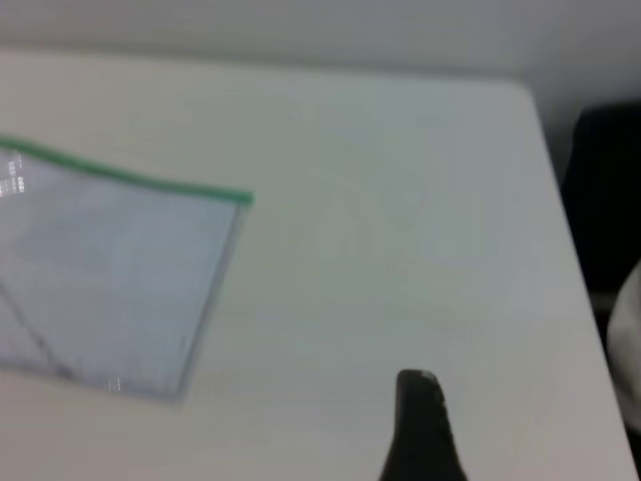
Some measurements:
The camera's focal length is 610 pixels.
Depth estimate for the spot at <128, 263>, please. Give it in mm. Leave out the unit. 595
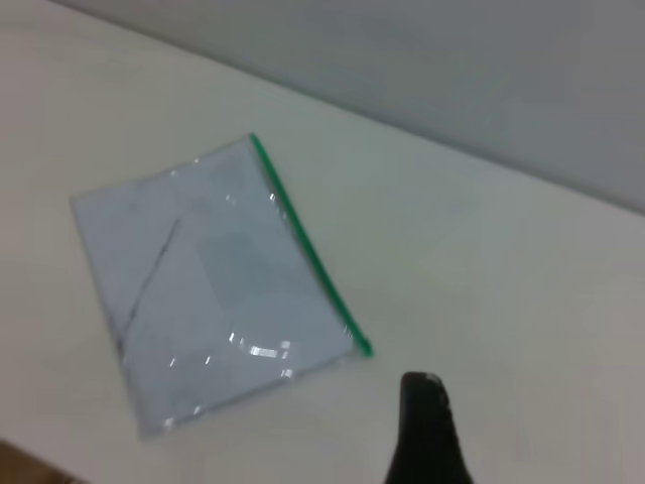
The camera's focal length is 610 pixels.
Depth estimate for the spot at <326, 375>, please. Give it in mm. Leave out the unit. 608
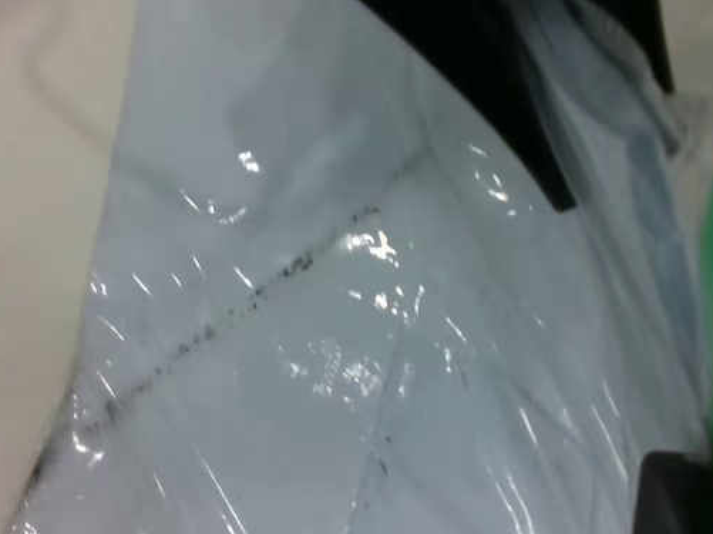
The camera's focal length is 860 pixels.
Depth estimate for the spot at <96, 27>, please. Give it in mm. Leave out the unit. 308
